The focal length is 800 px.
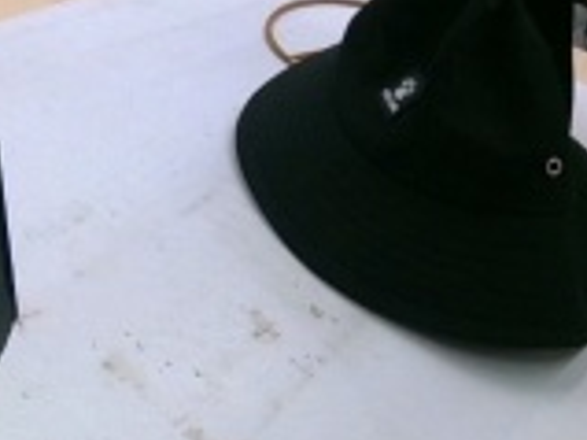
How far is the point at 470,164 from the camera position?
1.509ft

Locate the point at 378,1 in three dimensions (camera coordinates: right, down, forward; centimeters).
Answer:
(5.2, -13.5, 48.8)

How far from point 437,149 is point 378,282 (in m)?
0.090

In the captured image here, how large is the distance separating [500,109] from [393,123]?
64mm

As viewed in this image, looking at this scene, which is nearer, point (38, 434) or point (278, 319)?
point (38, 434)

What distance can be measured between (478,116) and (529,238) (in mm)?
80

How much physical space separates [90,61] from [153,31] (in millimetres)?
69

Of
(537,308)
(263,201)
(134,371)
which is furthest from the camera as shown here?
(263,201)

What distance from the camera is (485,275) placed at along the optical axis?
1.462 feet

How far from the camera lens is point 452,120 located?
45.0 centimetres

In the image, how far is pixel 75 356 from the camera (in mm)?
370

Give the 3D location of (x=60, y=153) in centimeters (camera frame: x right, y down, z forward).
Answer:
(-14.1, -4.1, 48.1)

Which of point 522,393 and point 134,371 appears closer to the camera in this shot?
point 134,371

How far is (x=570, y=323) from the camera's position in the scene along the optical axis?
1.408 ft

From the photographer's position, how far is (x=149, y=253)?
1.410ft

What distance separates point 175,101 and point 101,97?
1.96 inches

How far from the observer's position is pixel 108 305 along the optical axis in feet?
1.301

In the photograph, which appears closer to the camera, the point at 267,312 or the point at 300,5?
the point at 267,312

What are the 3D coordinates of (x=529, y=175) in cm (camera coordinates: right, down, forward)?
(13.5, -2.6, 46.1)

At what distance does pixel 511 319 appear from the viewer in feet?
1.395

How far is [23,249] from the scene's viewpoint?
1.362 ft

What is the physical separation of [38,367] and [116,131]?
19.1 centimetres

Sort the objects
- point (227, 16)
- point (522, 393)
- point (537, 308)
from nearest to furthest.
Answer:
point (522, 393), point (537, 308), point (227, 16)
